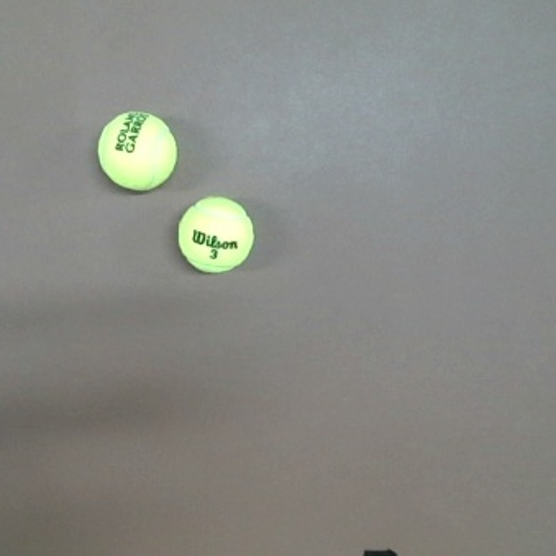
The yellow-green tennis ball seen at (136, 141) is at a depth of 20.8in.
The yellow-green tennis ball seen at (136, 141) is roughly 2.6in across.
